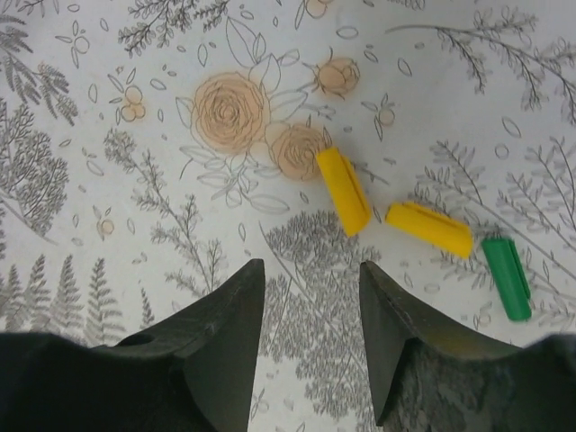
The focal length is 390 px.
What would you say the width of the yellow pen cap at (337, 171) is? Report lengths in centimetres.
1.5 cm
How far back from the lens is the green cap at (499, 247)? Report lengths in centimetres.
17.8 cm
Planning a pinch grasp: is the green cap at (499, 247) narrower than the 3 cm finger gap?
Yes
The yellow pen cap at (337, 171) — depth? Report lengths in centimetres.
18.2 cm
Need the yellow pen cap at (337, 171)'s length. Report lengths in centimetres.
4.1 cm
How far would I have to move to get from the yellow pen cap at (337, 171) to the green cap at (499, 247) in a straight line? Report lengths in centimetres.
8.2 cm
